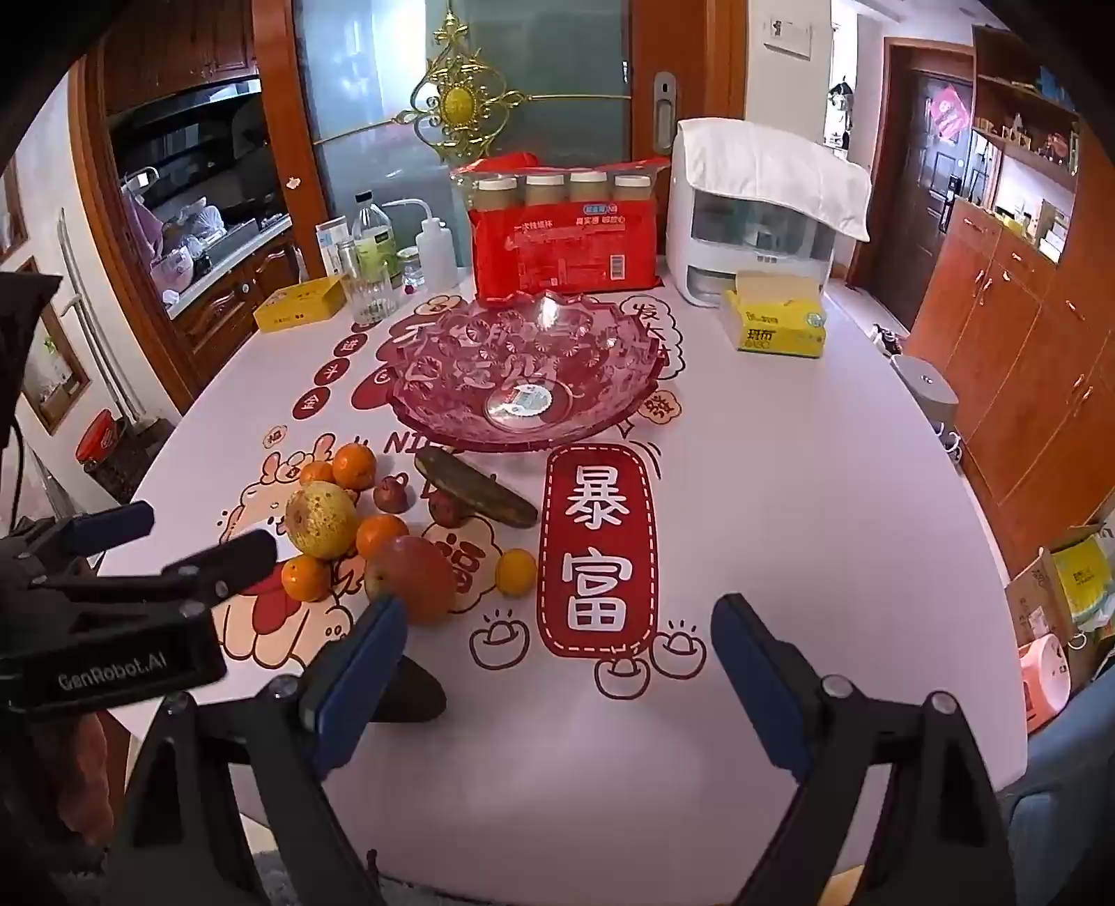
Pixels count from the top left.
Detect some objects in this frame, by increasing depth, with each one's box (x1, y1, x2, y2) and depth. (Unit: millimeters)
1. red apple: [364, 535, 456, 625]; 278 mm
2. yellow pear: [284, 481, 359, 561]; 306 mm
3. yellow box: [719, 273, 826, 358]; 482 mm
4. red glass bowl: [389, 293, 666, 452]; 494 mm
5. red plastic package: [454, 158, 669, 300]; 560 mm
6. clear drinking glass: [342, 264, 399, 325]; 587 mm
7. clear plastic bottle: [353, 191, 401, 282]; 600 mm
8. white squeeze bottle: [383, 199, 459, 294]; 602 mm
9. yellow box: [254, 277, 346, 332]; 613 mm

